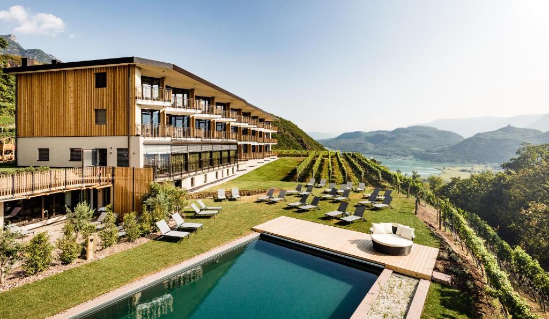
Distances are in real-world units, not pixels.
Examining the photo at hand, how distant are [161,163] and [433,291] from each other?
18.5 meters

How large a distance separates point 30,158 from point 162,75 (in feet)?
39.0

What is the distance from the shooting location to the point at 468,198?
50.3 metres

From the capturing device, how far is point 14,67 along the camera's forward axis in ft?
62.2

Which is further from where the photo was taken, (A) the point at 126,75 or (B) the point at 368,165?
(B) the point at 368,165

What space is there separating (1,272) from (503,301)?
1445 centimetres

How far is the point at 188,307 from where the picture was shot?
7117 millimetres

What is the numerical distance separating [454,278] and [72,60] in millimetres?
26942

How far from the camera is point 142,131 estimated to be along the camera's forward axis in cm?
1788

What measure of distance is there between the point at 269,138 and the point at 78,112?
3476cm

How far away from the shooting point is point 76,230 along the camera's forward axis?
10.6m

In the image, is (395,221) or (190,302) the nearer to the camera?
(190,302)

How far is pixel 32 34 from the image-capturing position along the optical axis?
2159 inches

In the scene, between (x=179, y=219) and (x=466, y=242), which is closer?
(x=466, y=242)

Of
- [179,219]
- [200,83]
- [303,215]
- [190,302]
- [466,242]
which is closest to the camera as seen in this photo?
[190,302]

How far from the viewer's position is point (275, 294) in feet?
25.8

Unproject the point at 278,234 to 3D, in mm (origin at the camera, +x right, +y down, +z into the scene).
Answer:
(199, 3696, 12133)

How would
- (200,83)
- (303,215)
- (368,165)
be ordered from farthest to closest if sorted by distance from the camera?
(368,165), (200,83), (303,215)

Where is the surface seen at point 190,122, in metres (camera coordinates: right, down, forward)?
(-8.40, -3.70, 24.50)

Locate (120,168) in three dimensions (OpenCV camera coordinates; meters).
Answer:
(-9.30, 0.52, 14.81)

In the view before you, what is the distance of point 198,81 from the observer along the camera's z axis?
22172 mm

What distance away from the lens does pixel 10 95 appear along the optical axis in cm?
4697

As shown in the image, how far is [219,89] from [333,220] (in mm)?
18671
